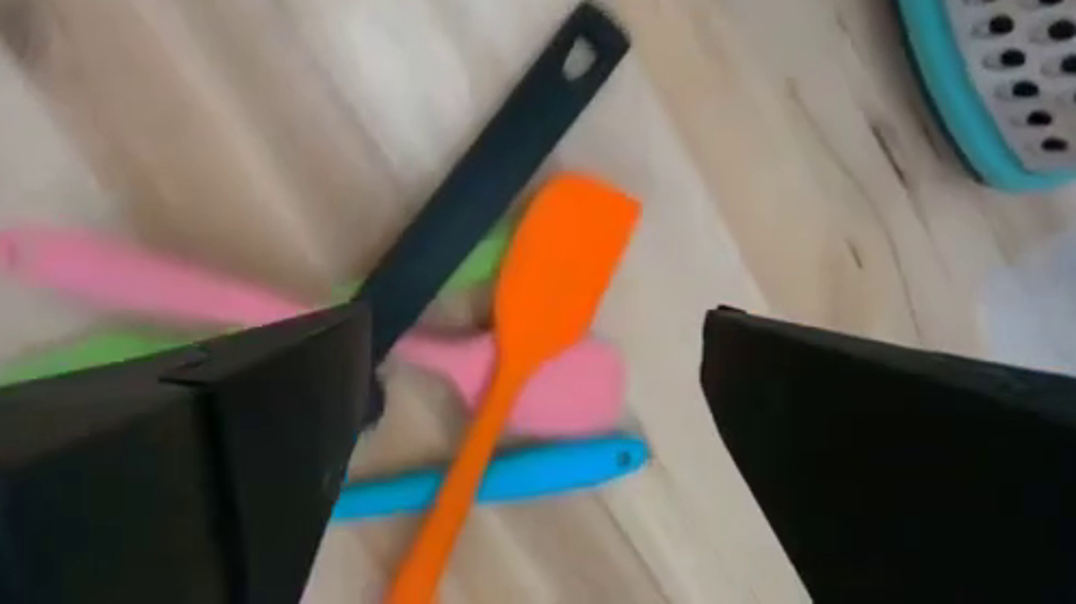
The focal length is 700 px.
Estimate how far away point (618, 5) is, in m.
0.253
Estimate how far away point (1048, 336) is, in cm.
31.4
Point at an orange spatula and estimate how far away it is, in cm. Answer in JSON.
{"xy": [568, 245], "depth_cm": 24.6}
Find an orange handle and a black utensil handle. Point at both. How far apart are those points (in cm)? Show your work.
Orange handle: at (423, 563), depth: about 23.8 cm
Black utensil handle: at (501, 161), depth: about 23.9 cm
Offset in the image plane: about 14.0 cm
Depth offset = 23.9 - 23.8 = 0.1 cm
Distance = sqrt(offset in the image plane^2 + depth offset^2) = sqrt(14.0^2 + 0.1^2) = 14.0 cm
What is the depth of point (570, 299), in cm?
24.8
